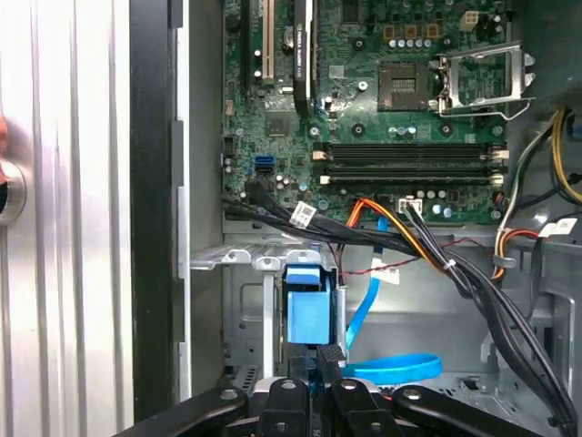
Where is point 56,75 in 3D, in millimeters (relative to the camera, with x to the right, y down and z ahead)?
(-231, -147, 355)

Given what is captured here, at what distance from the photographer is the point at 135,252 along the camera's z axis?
17.0 centimetres

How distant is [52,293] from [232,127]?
0.818 ft

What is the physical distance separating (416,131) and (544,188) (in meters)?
0.12

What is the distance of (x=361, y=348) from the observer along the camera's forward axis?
33.9 cm

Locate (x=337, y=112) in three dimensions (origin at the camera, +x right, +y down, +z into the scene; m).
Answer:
(0.043, -0.097, 0.316)

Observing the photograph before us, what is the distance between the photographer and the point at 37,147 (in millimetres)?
359

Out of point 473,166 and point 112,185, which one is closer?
point 473,166

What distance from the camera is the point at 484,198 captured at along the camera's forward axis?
0.31 metres

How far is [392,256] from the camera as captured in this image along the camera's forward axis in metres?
0.29

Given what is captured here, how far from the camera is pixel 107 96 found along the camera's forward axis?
1.155 feet

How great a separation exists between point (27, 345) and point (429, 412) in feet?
1.35

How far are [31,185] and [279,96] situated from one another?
266 mm

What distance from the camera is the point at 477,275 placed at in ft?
0.83

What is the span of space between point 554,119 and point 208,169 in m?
0.28

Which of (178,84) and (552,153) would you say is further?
(552,153)

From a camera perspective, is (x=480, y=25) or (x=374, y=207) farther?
(x=480, y=25)

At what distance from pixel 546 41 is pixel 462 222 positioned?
14.8cm

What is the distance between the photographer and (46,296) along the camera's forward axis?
1.191ft

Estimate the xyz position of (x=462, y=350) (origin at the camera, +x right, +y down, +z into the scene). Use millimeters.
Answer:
(161, 118, 332)

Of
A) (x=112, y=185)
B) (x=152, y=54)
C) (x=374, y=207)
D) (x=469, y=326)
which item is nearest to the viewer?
(x=152, y=54)

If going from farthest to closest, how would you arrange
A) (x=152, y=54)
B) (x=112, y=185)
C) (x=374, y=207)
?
(x=112, y=185)
(x=374, y=207)
(x=152, y=54)

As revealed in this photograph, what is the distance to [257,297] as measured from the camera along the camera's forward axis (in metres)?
0.34
